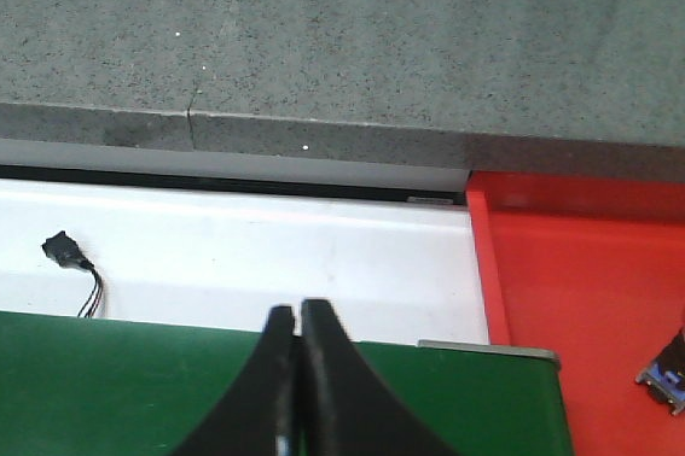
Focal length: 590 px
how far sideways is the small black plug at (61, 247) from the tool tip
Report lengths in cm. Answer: Left: 18.7 cm.
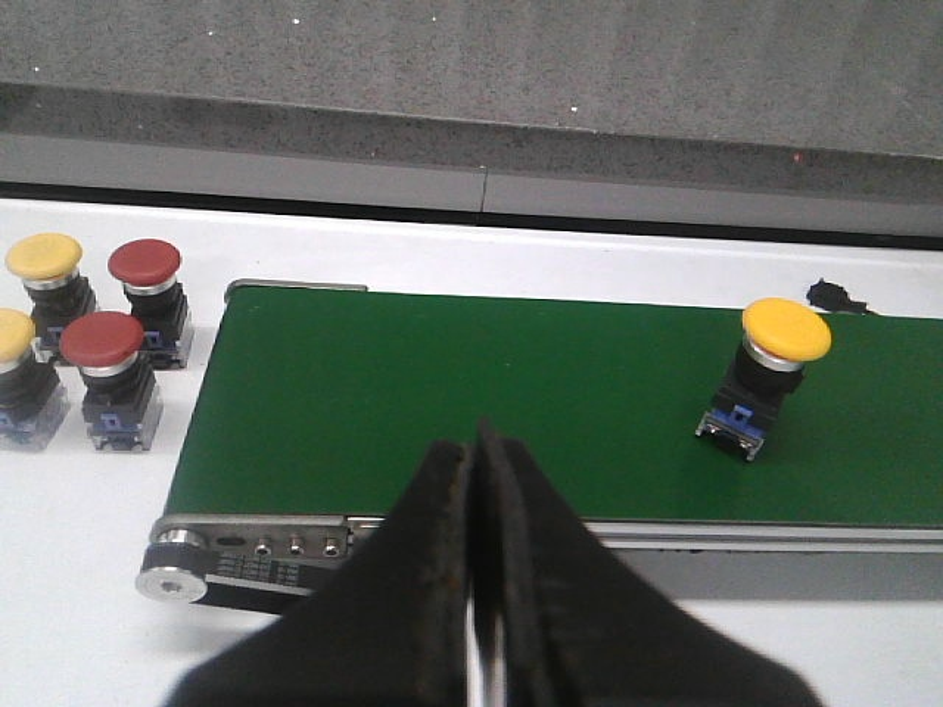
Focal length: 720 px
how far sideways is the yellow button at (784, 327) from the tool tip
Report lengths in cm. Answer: Right: 14.7 cm.
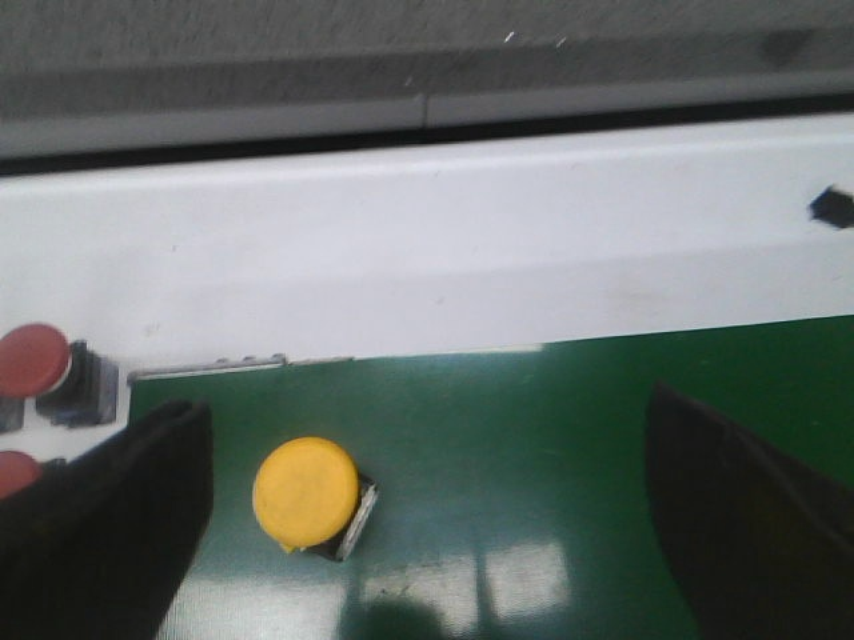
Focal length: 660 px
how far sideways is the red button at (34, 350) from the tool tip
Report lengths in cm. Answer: Left: 19.1 cm.
